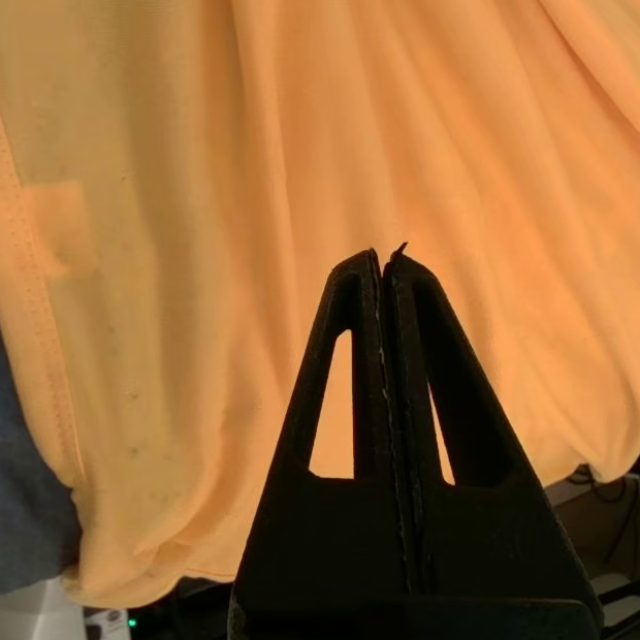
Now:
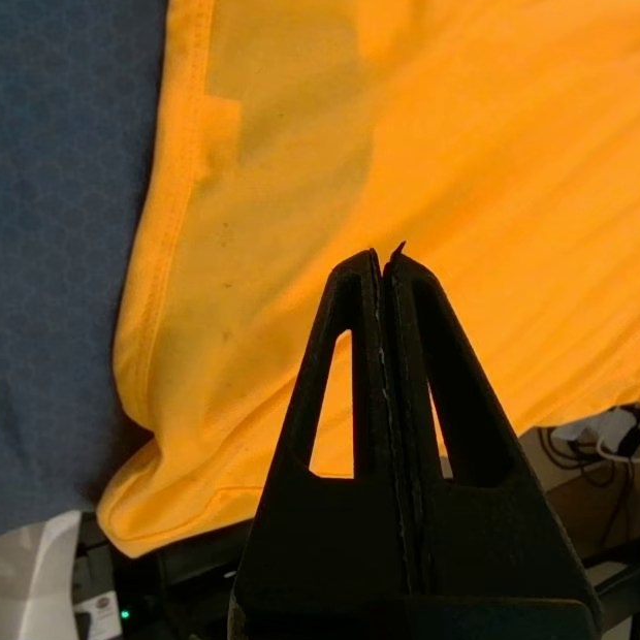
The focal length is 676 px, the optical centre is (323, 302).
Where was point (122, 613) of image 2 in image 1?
[131, 623]
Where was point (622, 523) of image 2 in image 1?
[630, 540]
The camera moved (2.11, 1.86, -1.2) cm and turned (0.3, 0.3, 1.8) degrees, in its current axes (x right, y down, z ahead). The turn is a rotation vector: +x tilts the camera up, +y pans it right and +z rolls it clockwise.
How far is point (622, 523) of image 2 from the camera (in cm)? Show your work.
Same point in image 1: (630, 540)
Lens distortion: small
Without the rotation = (630, 540) rotated by (-0.3, -0.3, -1.8) degrees = (634, 534)
Disparity in x = 634 - 622 = 12 px
Pixels from centre = 634 - 323 = 311 px
Depth = (focal length * move right - pixels from centre * move ahead) / disparity = (676 * 2.11 - 311 * (-1.2)) / 12 = (1426.36 - (-373.2)) / 12 = 1799.56 / 12 = 150.0 cm
